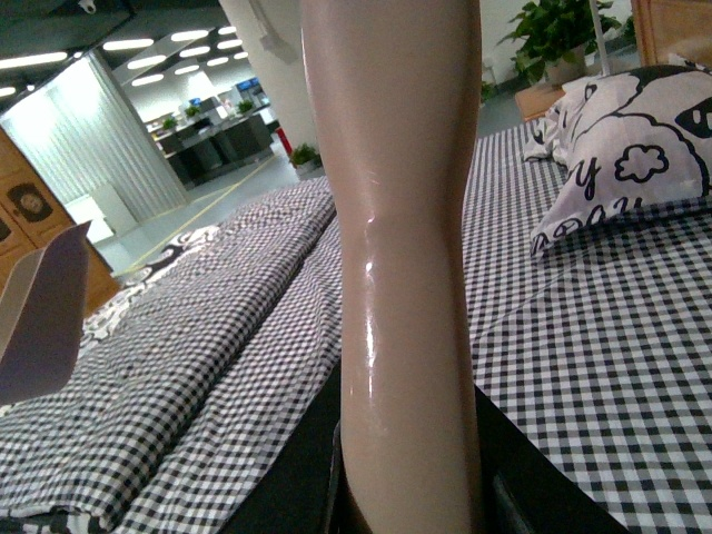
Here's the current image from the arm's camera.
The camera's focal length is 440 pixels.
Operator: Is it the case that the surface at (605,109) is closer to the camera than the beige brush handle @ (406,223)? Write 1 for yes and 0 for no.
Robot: 0
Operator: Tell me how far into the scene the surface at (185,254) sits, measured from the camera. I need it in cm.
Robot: 173.7 centimetres
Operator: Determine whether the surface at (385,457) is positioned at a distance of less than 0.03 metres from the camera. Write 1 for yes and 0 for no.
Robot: 0
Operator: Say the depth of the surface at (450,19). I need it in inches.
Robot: 3.4 inches
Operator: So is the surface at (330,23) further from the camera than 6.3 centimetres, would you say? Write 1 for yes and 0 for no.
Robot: 1
